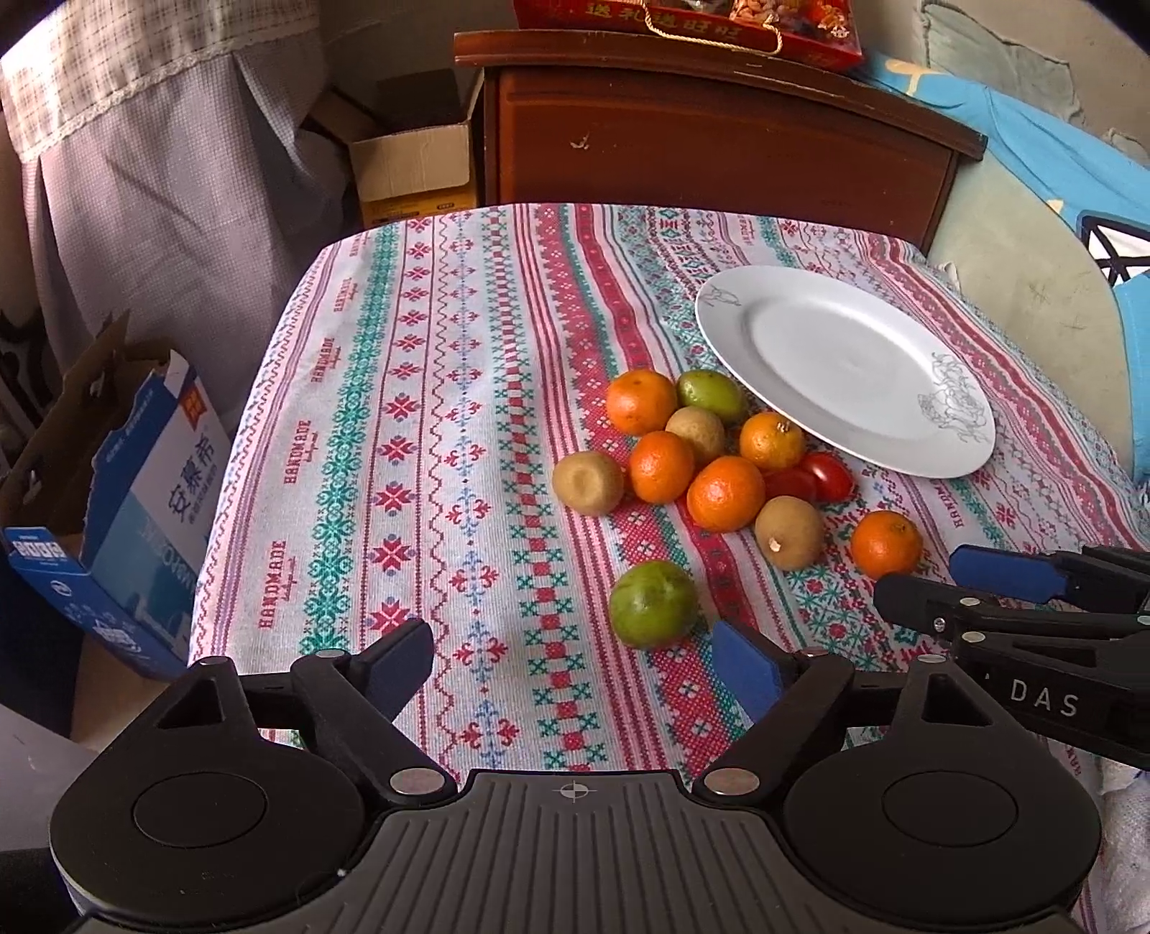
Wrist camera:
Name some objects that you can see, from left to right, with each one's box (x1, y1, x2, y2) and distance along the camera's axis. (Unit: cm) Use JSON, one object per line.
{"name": "brown cardboard box", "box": [310, 75, 482, 227], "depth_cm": 45.8}
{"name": "brown wooden cabinet", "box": [455, 30, 985, 250], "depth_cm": 33.8}
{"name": "brown kiwi", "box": [551, 451, 625, 516], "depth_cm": 20.4}
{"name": "green round fruit", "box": [609, 560, 699, 649], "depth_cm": 16.3}
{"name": "brown kiwi", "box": [666, 406, 727, 471], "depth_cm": 22.4}
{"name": "green round fruit", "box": [677, 370, 746, 425], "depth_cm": 24.1}
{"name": "white oval plate", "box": [696, 267, 995, 478], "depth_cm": 28.6}
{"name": "brown kiwi", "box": [754, 496, 824, 571], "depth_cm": 19.1}
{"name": "red tomato", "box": [764, 468, 817, 504], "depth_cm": 21.7}
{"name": "red tomato", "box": [796, 451, 855, 503], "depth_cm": 22.2}

